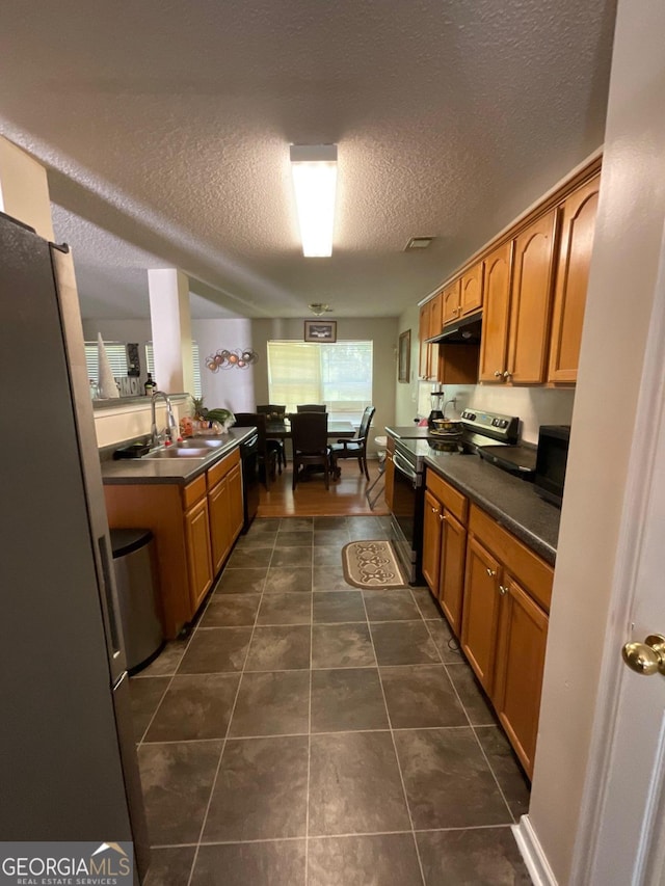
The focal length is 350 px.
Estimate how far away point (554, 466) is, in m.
1.404
